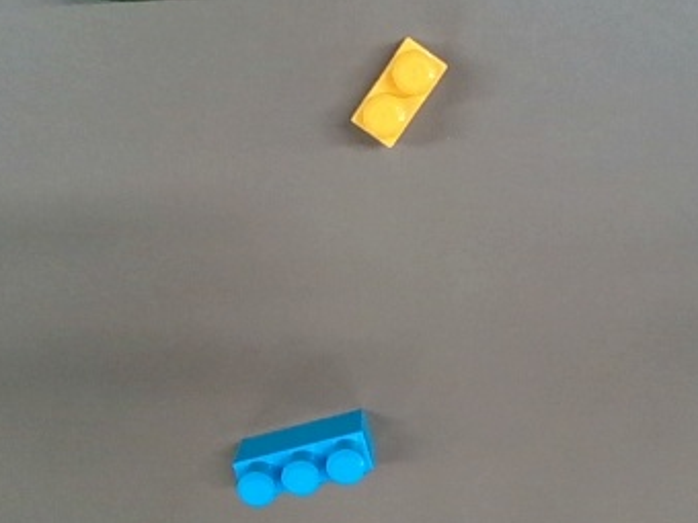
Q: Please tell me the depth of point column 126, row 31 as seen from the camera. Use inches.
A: 20.6 inches.
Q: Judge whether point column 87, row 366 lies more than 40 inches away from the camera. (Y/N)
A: N.
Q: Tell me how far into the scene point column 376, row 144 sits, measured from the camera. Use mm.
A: 538 millimeters.
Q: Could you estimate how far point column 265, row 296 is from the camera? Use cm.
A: 56.7 centimeters.
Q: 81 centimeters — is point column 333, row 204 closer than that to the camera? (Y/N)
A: Y.
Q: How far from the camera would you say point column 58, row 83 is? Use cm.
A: 53.3 centimeters.
